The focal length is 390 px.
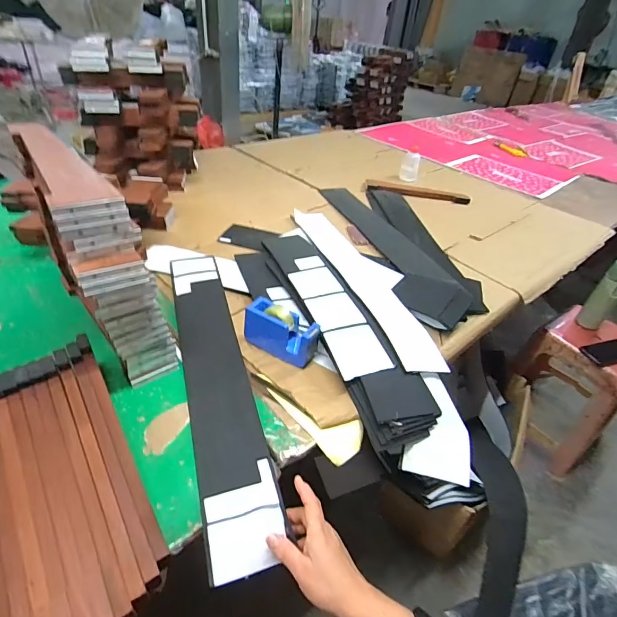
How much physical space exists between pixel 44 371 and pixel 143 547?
276 mm

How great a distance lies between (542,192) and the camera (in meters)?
1.471

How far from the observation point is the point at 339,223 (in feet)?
3.697

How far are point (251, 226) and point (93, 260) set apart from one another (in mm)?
615

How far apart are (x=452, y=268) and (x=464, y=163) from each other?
94.6 cm

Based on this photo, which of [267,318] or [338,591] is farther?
[267,318]

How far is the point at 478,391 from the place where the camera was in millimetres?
1195

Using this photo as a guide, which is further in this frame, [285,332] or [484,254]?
[484,254]

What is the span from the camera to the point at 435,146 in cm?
184.8

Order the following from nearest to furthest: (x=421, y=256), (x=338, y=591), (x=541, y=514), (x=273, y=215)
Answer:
(x=338, y=591), (x=421, y=256), (x=273, y=215), (x=541, y=514)

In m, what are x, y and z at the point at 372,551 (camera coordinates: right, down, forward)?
(0.182, 0.692, 1.122)

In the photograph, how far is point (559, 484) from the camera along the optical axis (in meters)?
1.255

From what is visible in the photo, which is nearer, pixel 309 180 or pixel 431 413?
pixel 431 413

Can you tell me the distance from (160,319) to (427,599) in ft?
3.372

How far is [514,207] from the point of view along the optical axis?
1303 millimetres

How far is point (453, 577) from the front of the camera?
104.3 cm

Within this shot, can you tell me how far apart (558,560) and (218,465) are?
1128mm

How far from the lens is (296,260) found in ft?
2.849

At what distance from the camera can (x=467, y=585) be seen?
3.358 ft

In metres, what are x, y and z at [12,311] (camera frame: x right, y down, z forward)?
(-0.557, 0.005, 0.743)

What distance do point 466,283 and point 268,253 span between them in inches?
18.65

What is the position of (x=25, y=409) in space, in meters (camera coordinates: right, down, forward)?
(-0.360, 0.128, 0.502)

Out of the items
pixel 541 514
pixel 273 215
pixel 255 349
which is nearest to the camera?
pixel 255 349
